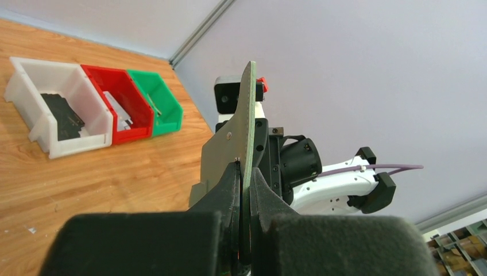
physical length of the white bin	191 mm
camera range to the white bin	477 mm
